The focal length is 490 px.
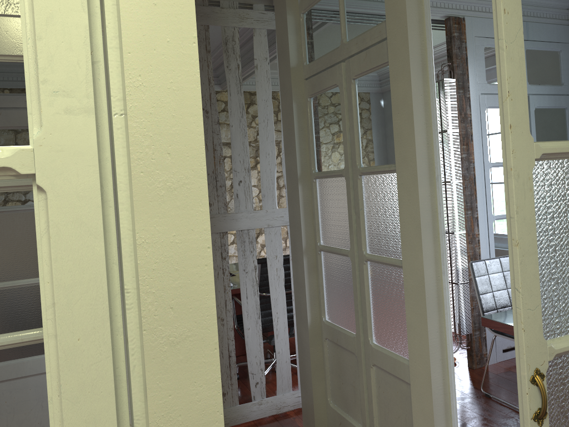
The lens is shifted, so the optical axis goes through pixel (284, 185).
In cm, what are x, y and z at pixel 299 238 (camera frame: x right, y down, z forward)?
(9, 32, 298)

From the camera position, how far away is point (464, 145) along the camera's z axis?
3.88 m

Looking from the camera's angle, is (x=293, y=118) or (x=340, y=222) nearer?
(x=340, y=222)

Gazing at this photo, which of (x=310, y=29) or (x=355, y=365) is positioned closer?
(x=355, y=365)

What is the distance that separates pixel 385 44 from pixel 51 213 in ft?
6.07

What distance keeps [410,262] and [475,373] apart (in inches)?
91.5

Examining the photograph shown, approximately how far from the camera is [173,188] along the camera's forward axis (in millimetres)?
660

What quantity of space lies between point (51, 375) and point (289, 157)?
245cm

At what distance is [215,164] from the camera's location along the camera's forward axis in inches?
125

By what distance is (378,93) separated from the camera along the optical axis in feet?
7.52

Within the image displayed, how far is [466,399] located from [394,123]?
232cm

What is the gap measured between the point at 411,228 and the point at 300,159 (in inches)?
43.4

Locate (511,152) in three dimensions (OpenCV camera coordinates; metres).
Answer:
(0.47, -0.07, 1.02)

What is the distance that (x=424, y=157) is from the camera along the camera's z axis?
194 cm

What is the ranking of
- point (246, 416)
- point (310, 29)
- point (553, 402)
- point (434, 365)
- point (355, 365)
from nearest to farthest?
point (553, 402)
point (434, 365)
point (355, 365)
point (310, 29)
point (246, 416)

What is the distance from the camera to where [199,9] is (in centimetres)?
315

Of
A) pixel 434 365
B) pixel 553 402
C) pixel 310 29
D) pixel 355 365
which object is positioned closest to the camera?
pixel 553 402

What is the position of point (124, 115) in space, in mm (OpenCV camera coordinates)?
(-220, -97, 675)

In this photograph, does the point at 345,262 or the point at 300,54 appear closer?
the point at 345,262

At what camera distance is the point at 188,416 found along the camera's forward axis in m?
0.66

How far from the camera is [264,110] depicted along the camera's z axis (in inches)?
131

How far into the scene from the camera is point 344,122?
2565mm

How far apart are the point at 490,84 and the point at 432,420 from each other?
2.94 metres
